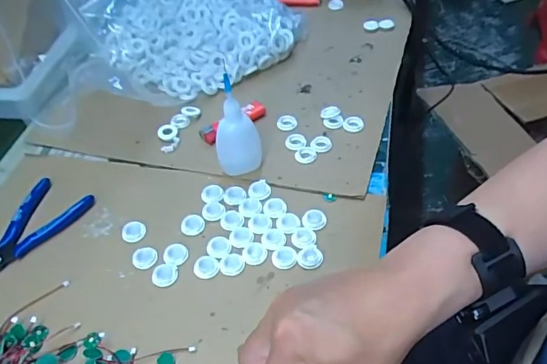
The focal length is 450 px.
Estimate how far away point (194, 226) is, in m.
0.438
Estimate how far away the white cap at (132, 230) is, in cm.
44.2
